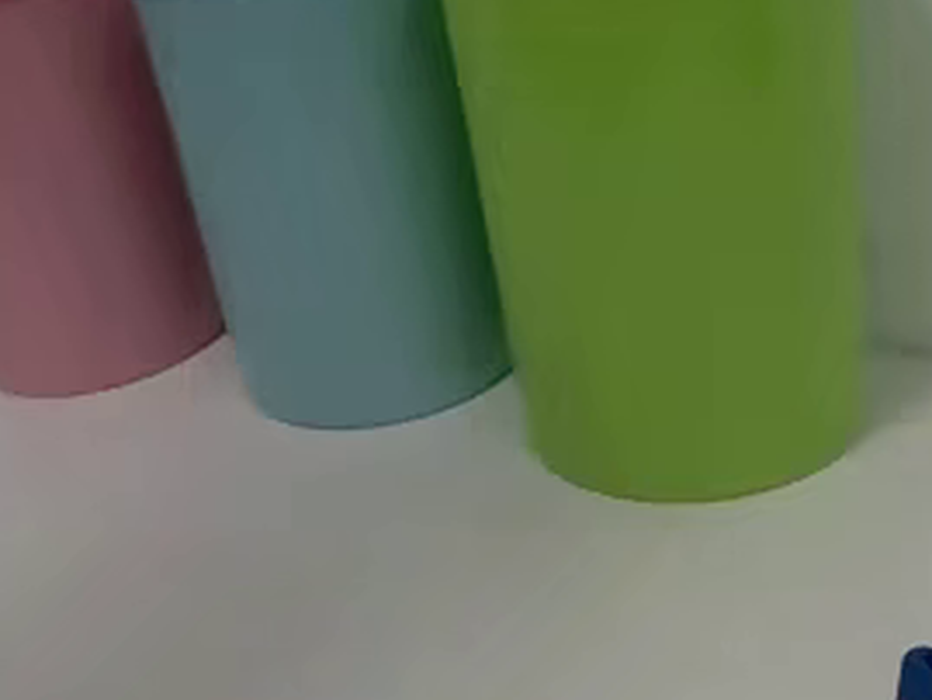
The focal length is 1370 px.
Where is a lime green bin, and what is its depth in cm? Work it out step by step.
Pixel: (663, 136)
Opposite edges: (490, 228), (853, 151)
Size in the image = √((853 − 490)² + (228 − 151)²) = 371 px
Physical size ≈ 13.5 cm
Depth = focal length × physical size ÷ size in the image = 1370 × 13.5 ÷ 371 = 49.9 cm
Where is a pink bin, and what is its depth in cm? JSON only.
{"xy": [36, 126], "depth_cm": 64.9}
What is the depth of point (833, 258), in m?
0.501
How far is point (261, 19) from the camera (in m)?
0.532
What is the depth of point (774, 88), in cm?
45.3
